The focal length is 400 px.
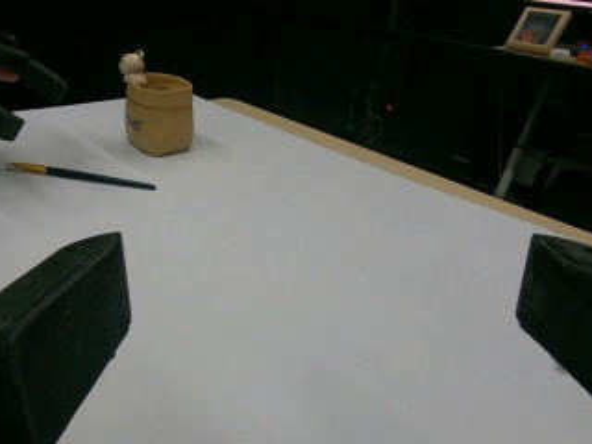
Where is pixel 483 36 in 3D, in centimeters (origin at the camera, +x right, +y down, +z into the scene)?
(79.0, -78.5, 169.9)

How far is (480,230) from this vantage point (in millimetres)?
397

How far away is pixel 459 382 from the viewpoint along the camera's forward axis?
0.238 m

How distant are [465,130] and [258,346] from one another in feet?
5.931

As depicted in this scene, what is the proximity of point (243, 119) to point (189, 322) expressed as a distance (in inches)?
16.72

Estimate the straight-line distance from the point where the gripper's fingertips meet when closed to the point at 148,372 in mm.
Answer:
155

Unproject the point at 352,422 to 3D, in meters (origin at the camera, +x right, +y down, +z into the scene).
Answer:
(0.029, 0.103, 0.207)

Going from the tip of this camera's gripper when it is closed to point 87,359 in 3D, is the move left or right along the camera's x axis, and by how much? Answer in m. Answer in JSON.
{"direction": "left", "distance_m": 0.044}

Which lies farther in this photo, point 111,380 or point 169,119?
point 169,119

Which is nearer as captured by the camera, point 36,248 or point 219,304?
point 219,304

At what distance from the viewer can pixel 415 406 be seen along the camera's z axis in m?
0.220

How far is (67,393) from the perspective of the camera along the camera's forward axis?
6.5 cm

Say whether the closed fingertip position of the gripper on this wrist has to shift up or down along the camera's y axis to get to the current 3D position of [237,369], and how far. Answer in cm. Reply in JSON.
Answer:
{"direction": "down", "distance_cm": 7.6}

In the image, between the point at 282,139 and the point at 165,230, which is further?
the point at 282,139

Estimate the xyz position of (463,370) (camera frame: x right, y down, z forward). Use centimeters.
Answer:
(10.1, 9.0, 24.5)

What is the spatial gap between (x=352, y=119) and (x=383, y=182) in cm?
137.5

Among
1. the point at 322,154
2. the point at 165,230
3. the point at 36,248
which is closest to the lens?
the point at 36,248

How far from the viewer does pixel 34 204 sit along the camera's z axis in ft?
1.126

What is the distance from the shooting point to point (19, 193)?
0.356 metres

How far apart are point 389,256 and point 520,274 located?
0.111m

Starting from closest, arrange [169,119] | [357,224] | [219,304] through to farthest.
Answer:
1. [219,304]
2. [357,224]
3. [169,119]

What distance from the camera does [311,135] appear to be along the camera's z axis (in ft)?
2.080

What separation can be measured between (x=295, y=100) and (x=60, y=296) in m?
1.814

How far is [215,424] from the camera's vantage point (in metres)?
0.196

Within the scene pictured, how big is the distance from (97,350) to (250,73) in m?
1.437

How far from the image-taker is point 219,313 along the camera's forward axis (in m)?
0.261

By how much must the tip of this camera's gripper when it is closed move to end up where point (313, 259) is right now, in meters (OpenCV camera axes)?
(0.007, 0.024, 0.211)
